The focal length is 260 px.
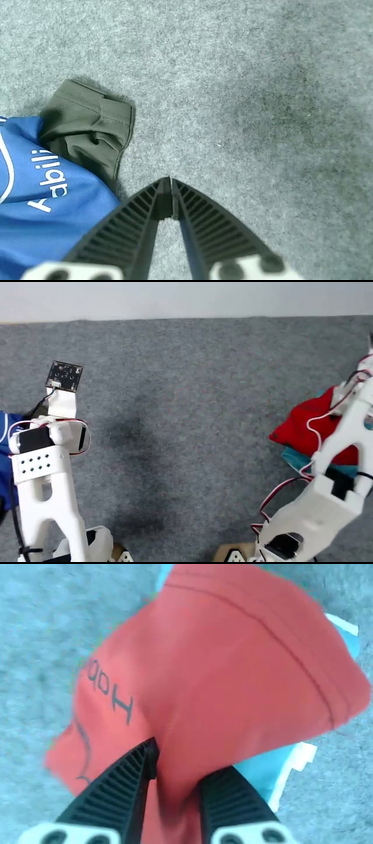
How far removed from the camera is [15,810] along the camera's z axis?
23.8 cm

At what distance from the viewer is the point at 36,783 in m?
0.23

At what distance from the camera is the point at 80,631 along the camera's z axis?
20.7 cm

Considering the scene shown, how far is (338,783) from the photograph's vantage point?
245 mm

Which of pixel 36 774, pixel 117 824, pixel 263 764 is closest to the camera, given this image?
pixel 117 824

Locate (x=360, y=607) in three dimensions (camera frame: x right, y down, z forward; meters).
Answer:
(0.136, -0.078, 0.213)

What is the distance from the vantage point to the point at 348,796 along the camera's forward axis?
24.9cm

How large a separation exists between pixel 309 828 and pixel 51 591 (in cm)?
30.7

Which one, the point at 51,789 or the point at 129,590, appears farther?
the point at 51,789

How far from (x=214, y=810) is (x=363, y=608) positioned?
0.703 feet

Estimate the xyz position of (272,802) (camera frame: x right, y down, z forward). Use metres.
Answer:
(0.060, 0.074, 0.199)

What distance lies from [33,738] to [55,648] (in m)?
0.08

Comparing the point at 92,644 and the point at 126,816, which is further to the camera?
the point at 92,644

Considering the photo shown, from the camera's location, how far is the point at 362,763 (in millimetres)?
242

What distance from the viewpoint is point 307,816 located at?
252mm

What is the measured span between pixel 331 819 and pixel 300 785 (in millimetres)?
50

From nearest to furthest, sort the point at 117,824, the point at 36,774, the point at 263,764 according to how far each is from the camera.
the point at 117,824 < the point at 263,764 < the point at 36,774

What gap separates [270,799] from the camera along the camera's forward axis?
19.5 cm

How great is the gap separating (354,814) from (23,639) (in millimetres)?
333

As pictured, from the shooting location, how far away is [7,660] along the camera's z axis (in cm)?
21.0

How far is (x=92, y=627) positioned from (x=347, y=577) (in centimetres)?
20.5

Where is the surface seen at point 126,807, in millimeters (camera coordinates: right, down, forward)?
(-22, 34, 87)

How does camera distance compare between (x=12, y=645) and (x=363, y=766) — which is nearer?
(x=12, y=645)
